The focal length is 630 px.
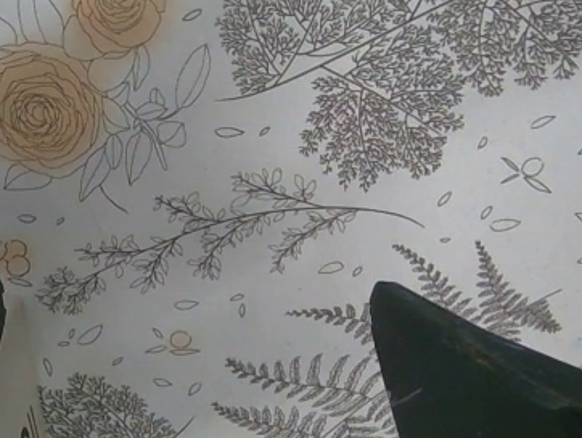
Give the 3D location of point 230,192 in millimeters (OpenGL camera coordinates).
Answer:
(-20, 9, -206)

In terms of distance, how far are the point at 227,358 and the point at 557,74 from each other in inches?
5.62

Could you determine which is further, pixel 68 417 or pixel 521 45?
pixel 68 417

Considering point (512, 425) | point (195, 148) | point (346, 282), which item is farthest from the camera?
point (346, 282)

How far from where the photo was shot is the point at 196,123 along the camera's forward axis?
0.646 feet

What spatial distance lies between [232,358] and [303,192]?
6.7cm

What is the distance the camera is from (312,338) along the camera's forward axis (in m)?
0.23

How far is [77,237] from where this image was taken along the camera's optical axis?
203 mm

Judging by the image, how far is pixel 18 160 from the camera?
0.19 meters

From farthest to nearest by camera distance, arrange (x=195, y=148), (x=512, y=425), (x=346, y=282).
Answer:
(x=346, y=282) → (x=195, y=148) → (x=512, y=425)

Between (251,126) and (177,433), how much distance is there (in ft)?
0.40

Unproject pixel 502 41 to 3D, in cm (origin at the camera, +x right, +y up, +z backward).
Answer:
(6.3, 5.4, -20.3)

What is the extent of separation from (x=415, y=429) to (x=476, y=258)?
0.365 feet

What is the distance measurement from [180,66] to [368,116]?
61 mm

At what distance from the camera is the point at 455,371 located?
10.9cm

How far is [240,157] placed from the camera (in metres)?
0.20

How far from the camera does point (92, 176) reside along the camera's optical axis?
0.646ft

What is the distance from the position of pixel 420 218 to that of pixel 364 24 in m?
0.07

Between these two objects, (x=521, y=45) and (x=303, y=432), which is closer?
(x=521, y=45)

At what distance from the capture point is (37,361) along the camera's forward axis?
217 millimetres

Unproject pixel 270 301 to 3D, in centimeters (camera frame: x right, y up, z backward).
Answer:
(-0.7, -2.9, -22.2)

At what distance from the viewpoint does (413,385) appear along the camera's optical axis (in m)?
0.13

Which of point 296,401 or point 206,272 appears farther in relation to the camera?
point 296,401
